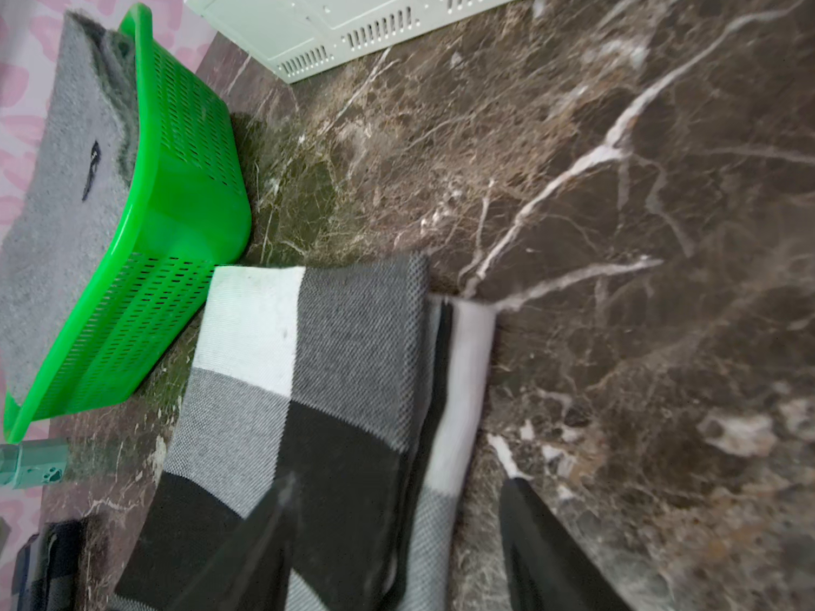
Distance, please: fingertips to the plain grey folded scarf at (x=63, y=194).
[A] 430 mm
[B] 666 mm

[A]

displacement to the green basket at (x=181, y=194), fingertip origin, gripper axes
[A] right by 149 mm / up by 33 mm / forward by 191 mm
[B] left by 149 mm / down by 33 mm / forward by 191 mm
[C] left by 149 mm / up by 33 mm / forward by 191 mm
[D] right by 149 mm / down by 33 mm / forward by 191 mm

[C]

